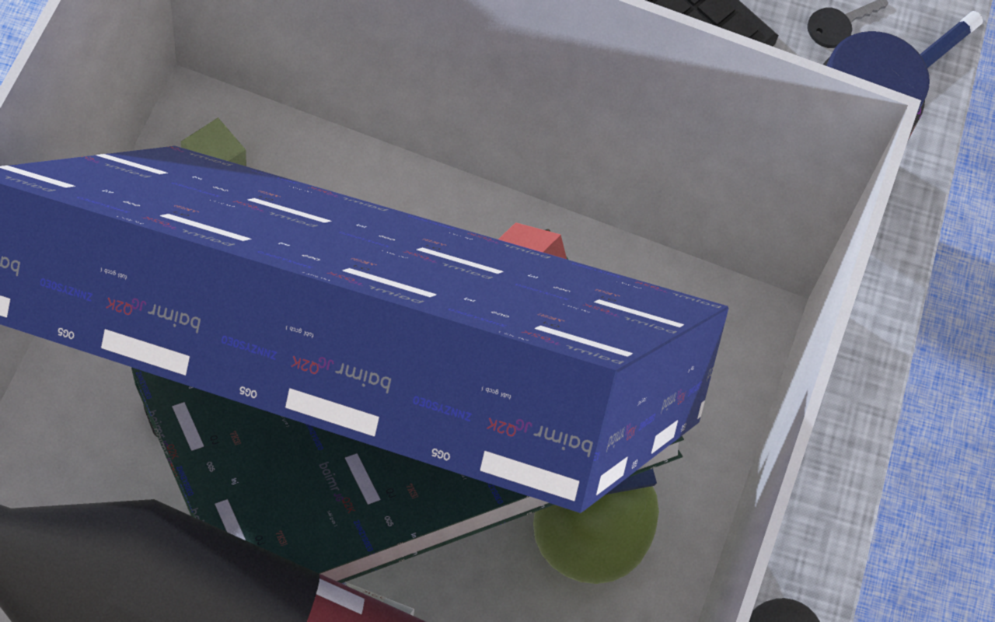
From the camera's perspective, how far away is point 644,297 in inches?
37.22

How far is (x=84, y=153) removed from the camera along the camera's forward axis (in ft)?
3.687

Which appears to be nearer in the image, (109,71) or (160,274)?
(160,274)

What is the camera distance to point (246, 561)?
887 mm

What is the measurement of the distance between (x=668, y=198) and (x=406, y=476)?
0.261 meters

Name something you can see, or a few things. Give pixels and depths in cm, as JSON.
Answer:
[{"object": "box", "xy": [356, 317], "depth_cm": 82.3}]

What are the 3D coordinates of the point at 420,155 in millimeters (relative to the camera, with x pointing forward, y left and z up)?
(1227, 45, 90)

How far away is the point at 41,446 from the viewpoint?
1.132 metres

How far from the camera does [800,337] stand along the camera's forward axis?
1.155 meters

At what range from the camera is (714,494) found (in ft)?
3.786

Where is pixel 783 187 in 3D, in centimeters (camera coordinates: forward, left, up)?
(111.7, -15.0, 6.5)

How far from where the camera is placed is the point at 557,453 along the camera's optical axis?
804mm

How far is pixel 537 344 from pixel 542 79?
0.333m

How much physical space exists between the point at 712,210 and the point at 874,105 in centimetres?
16.0

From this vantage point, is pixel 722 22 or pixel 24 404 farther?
pixel 722 22

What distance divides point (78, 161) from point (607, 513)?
320 mm

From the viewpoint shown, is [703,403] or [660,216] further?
[660,216]

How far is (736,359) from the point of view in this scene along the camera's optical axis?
3.902 feet
